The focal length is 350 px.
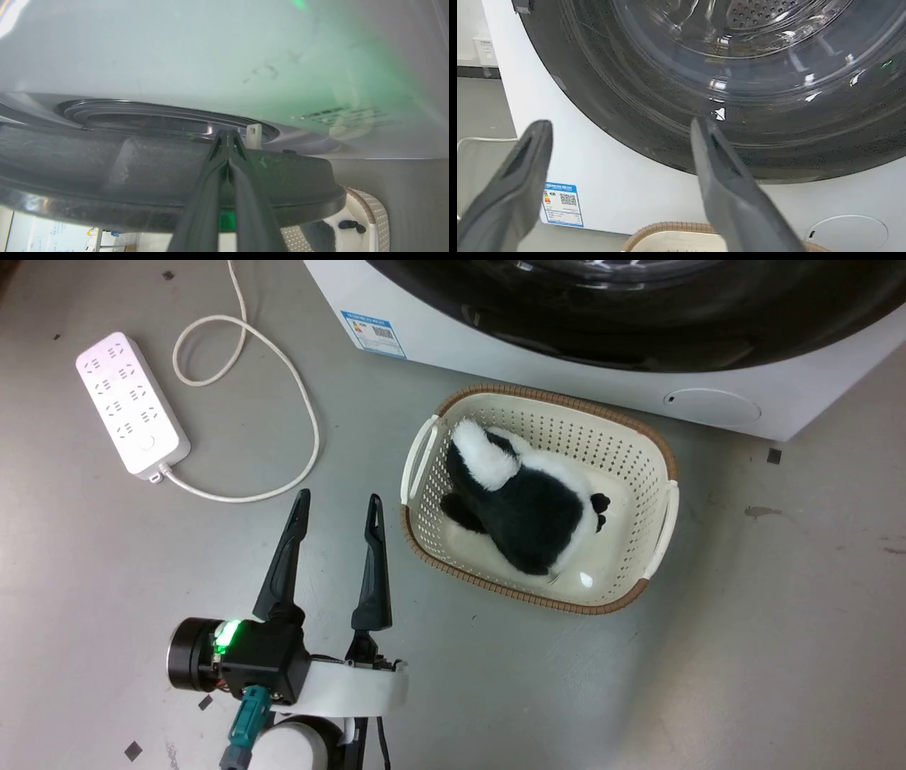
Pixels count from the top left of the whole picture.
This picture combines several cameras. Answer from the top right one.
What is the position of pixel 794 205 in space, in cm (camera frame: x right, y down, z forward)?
(15.6, 11.2, 52.3)

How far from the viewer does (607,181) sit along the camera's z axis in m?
0.525

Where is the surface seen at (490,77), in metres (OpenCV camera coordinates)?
(-0.639, -0.161, 1.089)

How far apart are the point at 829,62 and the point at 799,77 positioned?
3.5 cm

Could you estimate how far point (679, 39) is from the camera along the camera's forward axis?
422 mm

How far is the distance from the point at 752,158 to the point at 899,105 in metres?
0.155

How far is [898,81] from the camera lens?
363mm

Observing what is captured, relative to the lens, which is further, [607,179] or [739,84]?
[607,179]

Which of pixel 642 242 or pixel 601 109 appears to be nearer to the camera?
pixel 601 109

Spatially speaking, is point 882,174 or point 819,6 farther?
point 882,174

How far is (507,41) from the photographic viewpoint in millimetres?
390

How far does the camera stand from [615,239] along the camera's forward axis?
62.9cm

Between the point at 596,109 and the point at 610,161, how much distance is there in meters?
0.121

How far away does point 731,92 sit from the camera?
435 millimetres

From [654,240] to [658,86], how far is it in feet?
0.691

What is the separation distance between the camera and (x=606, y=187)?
534 millimetres

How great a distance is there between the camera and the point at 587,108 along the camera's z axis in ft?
1.322
